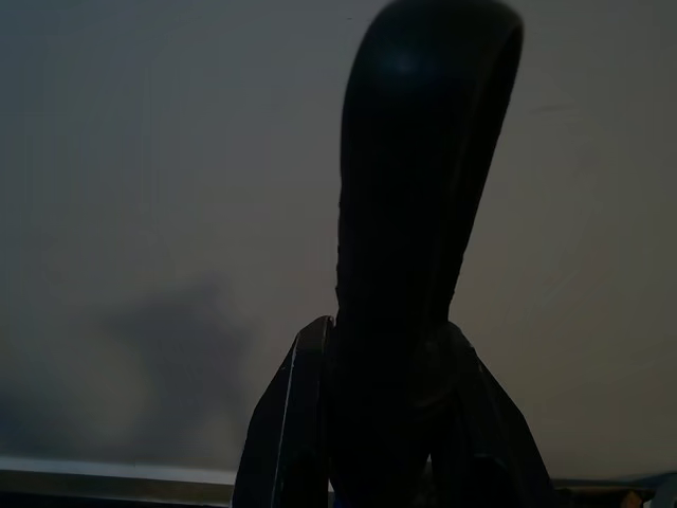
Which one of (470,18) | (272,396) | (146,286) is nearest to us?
(470,18)

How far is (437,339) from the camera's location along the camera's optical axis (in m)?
0.071

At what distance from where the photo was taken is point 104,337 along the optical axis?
1.150ft

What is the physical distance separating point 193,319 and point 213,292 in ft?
0.117

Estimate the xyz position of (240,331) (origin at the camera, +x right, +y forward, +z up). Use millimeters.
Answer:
(-77, 337, -65)

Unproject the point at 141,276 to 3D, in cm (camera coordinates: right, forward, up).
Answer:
(-14.0, 30.5, -2.0)

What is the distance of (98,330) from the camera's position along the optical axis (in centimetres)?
34.6

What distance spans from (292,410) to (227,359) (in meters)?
0.309

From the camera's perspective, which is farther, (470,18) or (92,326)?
(92,326)

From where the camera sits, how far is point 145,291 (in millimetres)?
315

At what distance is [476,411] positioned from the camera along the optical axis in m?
0.070

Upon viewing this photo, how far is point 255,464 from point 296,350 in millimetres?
23

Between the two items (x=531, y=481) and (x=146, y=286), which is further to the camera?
(x=146, y=286)

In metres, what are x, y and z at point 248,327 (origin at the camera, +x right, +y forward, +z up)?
(-0.070, 0.333, -0.061)

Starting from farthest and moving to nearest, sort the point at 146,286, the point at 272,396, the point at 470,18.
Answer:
the point at 146,286 > the point at 272,396 > the point at 470,18

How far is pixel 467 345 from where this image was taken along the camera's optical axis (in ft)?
0.276

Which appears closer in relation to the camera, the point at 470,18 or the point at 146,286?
the point at 470,18

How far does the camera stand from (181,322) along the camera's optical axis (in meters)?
0.333

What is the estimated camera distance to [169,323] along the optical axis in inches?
13.16

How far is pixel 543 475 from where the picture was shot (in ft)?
0.209

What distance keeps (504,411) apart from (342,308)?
33 millimetres
